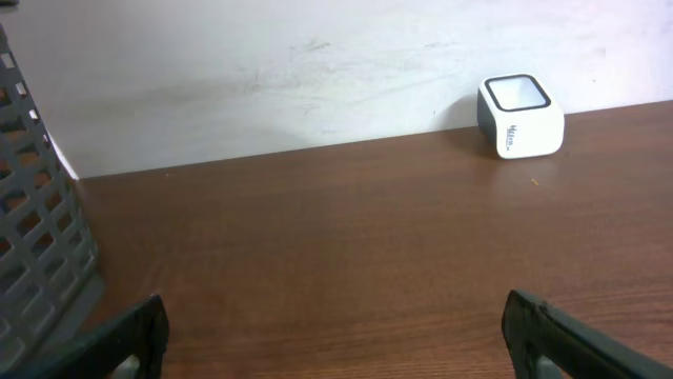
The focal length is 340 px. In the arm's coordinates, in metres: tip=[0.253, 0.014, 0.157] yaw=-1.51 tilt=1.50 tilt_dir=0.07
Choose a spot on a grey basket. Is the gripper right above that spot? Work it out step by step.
Grey basket: pixel (47, 246)
Going straight down, the gripper lands: below the picture
Offset right in the picture ≈ -0.266 m
Offset up in the picture ≈ 0.165 m
Picture right, in the arm's axes = (cos(yaw), sin(yaw)) = (cos(-1.51), sin(-1.51)) = (0.061, -0.998)
Picture up, in the arm's axes = (-sin(yaw), cos(yaw)) = (0.998, 0.061)
Move = offset right × picture right + offset up × picture up = -0.266 × (0.061, -0.998) + 0.165 × (0.998, 0.061) = (0.148, 0.276) m
Goal = tip + move = (0.253, 0.014) + (0.148, 0.276) = (0.401, 0.290) m
Distance to move = √(0.148² + 0.276²) = 0.313 m
Lined up (within 0.02 m)? 0.313 ≥ 0.02, so no
